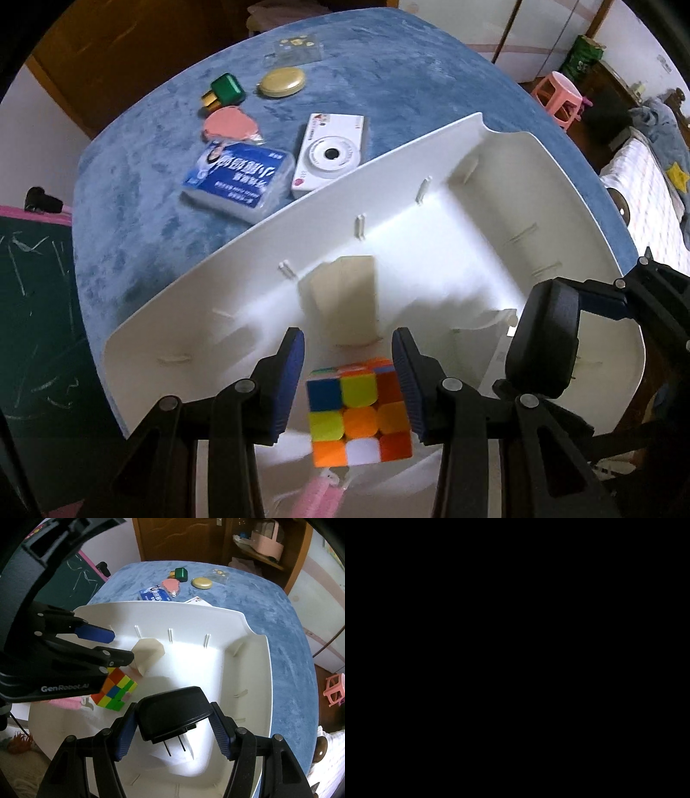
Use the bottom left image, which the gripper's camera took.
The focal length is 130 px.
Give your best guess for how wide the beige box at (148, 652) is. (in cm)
Approx. 5.8cm.

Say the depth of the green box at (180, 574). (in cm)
Approx. 28.5cm.

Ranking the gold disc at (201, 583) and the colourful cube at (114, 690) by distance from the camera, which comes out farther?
The gold disc.

